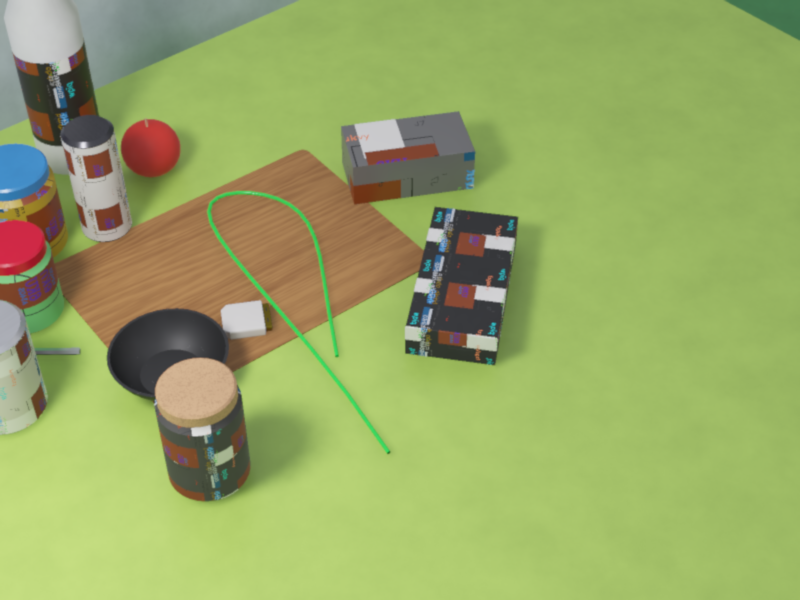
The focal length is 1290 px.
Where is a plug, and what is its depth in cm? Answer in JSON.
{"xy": [246, 319], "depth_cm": 127.9}
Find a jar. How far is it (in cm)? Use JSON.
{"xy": [202, 429], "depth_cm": 106.9}
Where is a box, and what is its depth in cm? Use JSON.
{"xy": [407, 157], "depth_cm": 139.4}
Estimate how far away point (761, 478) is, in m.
1.16
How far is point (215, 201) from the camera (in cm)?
142.1
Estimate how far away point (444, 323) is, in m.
1.24
